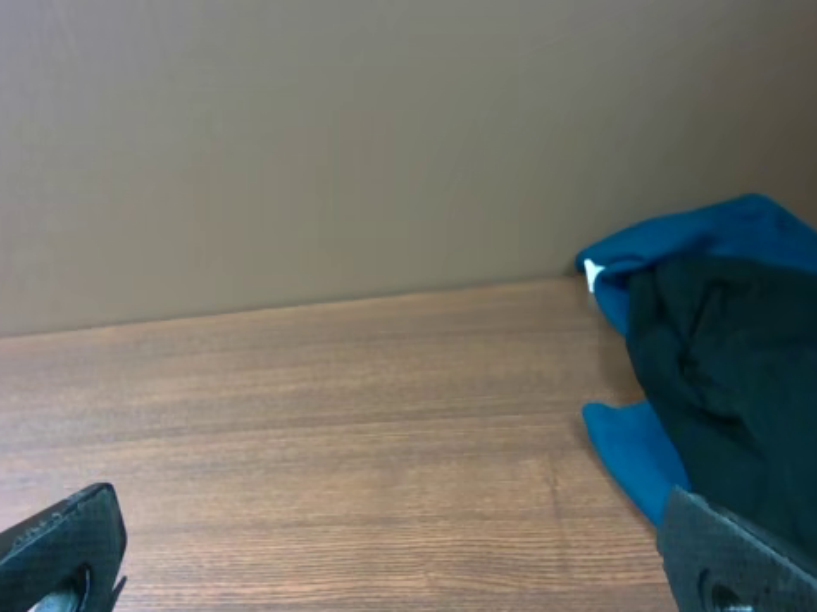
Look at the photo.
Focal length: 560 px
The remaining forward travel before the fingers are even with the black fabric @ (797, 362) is twenty-one centimetres.
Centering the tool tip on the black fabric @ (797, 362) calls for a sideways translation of twenty-three centimetres to the right.
